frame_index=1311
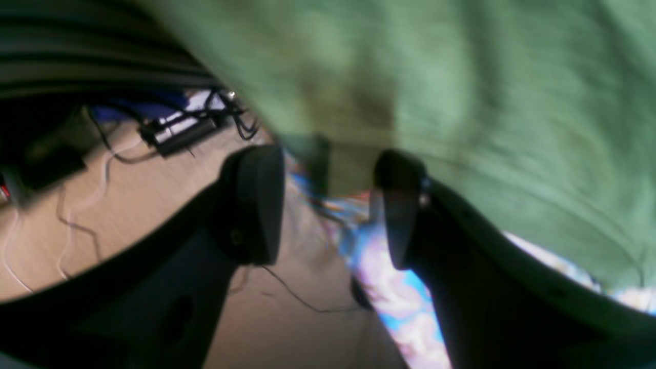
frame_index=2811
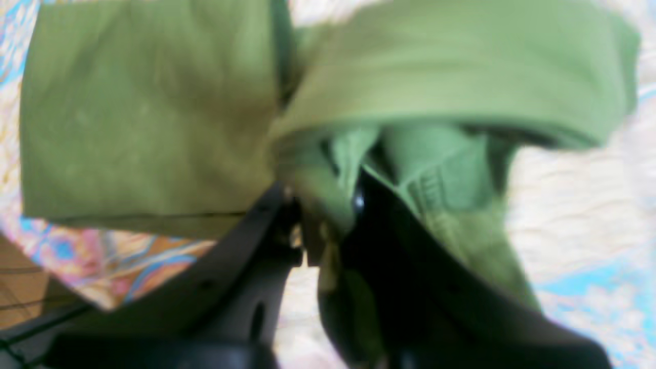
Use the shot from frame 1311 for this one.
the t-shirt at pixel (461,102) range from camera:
10.8 cm
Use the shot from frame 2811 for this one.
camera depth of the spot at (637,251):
17.2 cm
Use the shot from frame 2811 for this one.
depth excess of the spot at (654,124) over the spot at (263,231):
9.9 cm
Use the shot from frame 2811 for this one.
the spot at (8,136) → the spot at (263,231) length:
28.1 cm
